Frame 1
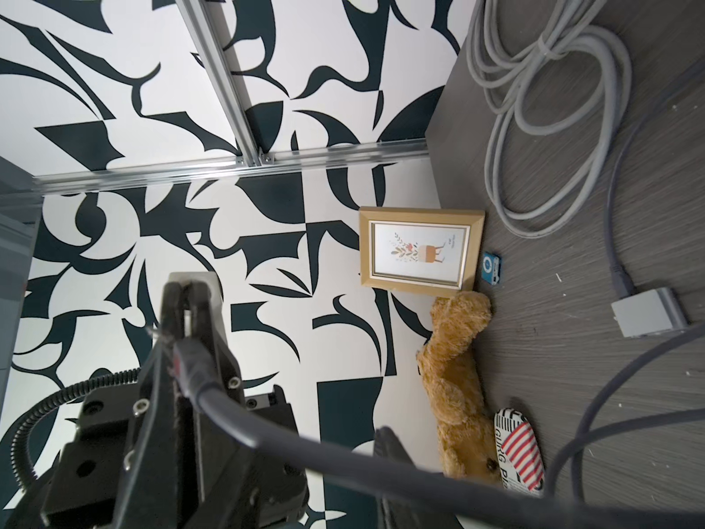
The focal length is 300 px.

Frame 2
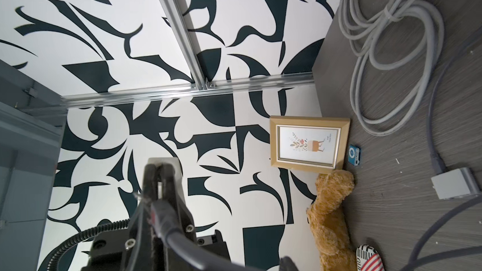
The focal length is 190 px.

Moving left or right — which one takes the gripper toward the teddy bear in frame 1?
right
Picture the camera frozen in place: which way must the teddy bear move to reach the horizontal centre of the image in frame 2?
left
